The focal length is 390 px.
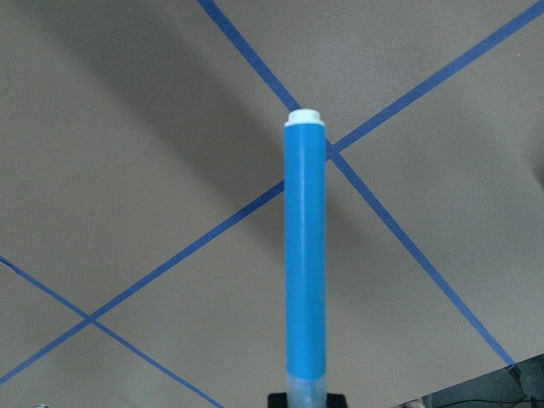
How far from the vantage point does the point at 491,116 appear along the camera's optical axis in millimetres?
342

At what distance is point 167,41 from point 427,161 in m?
0.26

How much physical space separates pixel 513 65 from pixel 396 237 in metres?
0.19

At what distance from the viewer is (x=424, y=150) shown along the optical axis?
36.3cm

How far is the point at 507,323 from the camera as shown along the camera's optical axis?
1.576 ft

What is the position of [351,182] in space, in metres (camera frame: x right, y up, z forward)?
(0.078, 0.020, 0.387)

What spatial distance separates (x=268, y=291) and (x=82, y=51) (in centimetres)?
31.9

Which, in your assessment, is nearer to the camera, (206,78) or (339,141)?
(206,78)

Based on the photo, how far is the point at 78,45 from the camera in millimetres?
332

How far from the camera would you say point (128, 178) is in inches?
15.76

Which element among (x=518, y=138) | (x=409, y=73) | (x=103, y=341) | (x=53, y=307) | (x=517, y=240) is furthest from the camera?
(x=103, y=341)

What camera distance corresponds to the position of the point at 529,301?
0.46 m

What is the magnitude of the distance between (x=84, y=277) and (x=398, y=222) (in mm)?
379

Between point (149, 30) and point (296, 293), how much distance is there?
27.7 centimetres

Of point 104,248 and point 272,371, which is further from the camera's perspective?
point 272,371

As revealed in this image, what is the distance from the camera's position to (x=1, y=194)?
423mm

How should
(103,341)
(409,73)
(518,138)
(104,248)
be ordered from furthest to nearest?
(103,341), (104,248), (518,138), (409,73)

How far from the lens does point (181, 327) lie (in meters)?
0.53

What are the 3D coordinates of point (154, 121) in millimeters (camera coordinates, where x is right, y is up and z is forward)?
(-110, 75, 365)

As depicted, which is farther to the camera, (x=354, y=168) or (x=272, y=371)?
(x=272, y=371)

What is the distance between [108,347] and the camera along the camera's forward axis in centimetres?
56.0

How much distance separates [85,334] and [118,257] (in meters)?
0.17

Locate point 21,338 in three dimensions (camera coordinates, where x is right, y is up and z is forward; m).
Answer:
(-0.362, -0.197, 0.564)
